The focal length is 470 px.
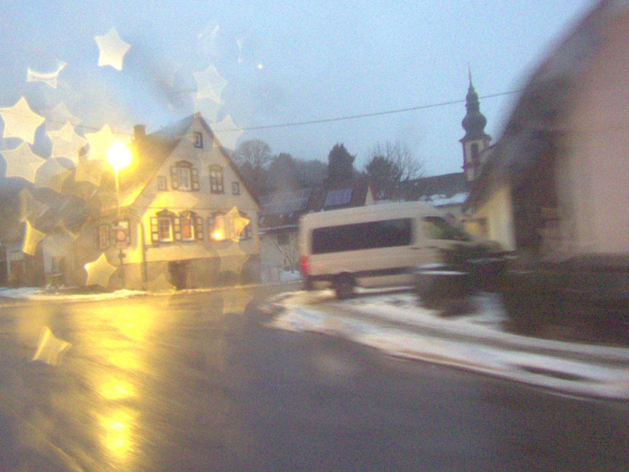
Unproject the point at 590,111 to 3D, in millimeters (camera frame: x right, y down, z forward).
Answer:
(3878, -1713, 7304)

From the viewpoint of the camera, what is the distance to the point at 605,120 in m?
7.23

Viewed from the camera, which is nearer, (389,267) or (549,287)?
(549,287)

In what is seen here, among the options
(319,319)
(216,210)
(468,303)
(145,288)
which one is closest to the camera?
(468,303)

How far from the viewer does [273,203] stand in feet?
198

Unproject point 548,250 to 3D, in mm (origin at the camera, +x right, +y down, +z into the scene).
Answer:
(4723, 303, 10346)

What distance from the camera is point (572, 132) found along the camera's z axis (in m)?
7.99

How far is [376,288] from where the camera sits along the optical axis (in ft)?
45.3

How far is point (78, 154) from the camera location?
3324cm

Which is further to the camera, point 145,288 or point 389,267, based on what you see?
point 145,288

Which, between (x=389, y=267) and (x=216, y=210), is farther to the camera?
(x=216, y=210)

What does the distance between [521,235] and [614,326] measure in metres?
7.85

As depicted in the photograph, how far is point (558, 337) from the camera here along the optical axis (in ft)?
24.5

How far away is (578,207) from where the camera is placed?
7.95 meters

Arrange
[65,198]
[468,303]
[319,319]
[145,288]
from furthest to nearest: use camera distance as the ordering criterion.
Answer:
[65,198]
[145,288]
[319,319]
[468,303]

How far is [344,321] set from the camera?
10090mm

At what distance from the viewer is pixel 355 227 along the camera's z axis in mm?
13952

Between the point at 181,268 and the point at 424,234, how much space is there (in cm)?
1533

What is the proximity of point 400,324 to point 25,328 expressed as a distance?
8219 millimetres

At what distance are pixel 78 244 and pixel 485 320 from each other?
25.9 metres

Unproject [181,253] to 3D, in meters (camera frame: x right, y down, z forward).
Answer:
(-7.24, 0.95, 25.04)

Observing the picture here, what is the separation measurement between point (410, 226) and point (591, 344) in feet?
23.0

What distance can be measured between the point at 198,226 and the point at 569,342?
70.3ft
